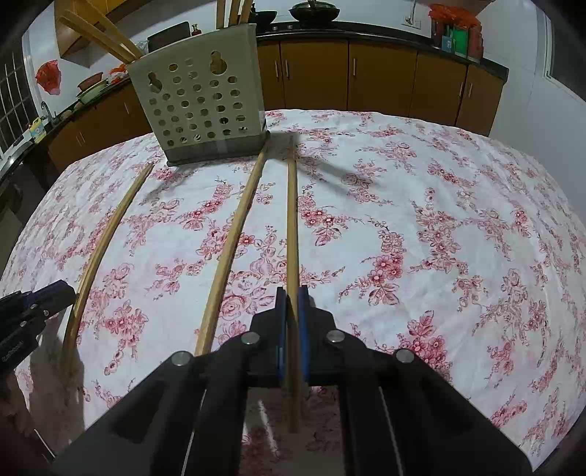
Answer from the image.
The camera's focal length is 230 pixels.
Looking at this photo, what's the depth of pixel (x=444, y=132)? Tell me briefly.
It's 0.275 m away.

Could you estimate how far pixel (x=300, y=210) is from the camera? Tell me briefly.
Approximately 0.178 m.

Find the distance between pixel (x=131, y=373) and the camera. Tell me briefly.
It's about 0.102 m away.

